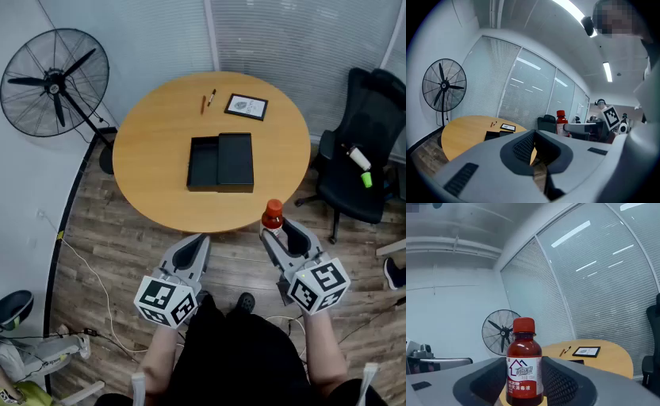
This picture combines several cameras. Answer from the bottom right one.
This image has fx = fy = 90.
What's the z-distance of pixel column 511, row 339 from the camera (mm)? 1520 millimetres
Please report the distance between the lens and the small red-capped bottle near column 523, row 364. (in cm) 9.6 centimetres
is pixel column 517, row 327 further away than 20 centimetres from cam nope
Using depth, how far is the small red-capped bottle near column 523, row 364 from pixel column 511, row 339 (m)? 1.569 metres
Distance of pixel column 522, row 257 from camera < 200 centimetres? yep
